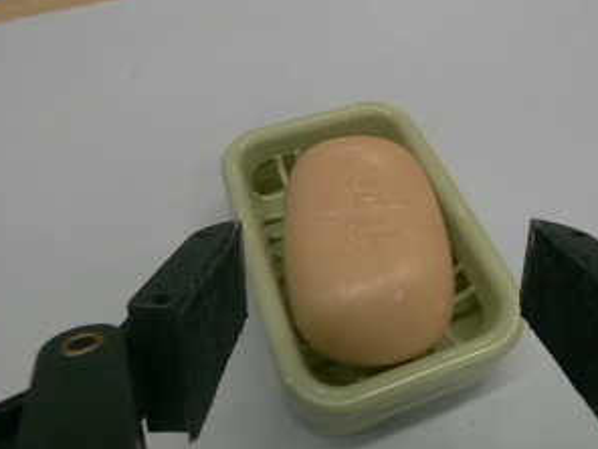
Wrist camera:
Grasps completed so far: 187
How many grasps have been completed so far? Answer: 187 grasps
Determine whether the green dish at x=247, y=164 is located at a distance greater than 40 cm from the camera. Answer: no
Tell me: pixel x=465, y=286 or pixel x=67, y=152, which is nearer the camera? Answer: pixel x=465, y=286
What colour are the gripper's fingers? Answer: Black or very dark
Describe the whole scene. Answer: A peach-coloured bar of soap sits in a pale green soap dish on a plain, light surface. Dark gripper fingers are on the left and right of the dish. A bit of a brownish surface shows in the top left corner.
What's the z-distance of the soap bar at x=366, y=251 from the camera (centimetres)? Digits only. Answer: 13.5
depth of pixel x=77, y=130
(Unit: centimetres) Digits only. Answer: 23.9
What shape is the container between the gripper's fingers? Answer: It is a rectangle with rounded corners.
